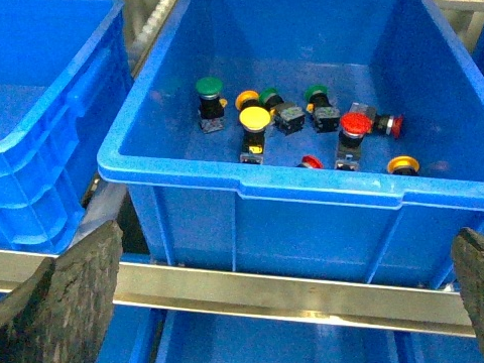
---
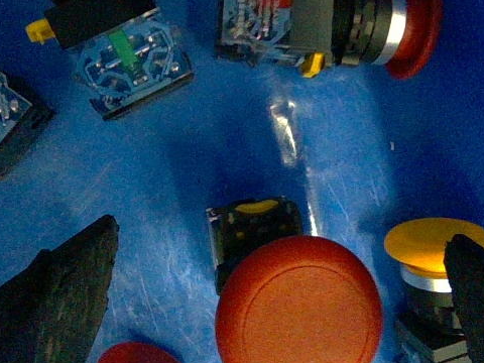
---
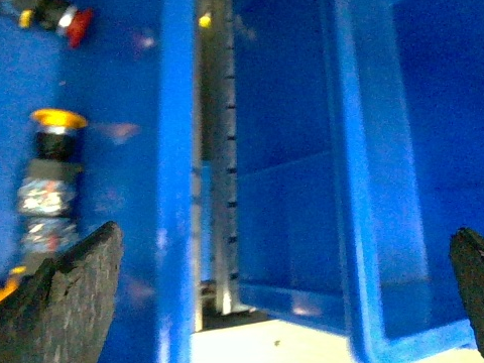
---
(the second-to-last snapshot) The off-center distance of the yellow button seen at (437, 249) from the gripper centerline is 2 inches right.
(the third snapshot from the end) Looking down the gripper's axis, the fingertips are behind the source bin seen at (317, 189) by 7 inches.
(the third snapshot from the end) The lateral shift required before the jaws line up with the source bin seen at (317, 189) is 2 inches right.
